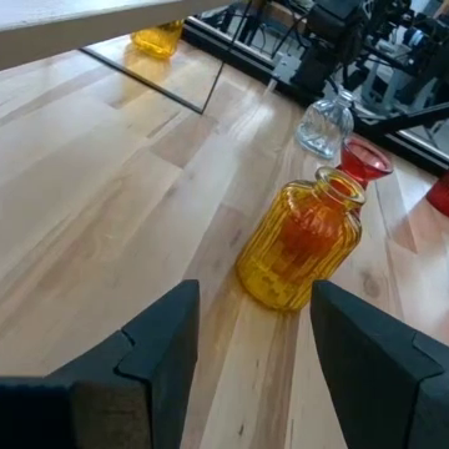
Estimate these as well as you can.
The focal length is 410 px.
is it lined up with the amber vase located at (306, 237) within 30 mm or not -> no
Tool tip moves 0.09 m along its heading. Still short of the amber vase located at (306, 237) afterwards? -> yes
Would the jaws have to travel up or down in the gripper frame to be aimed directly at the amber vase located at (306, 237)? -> down
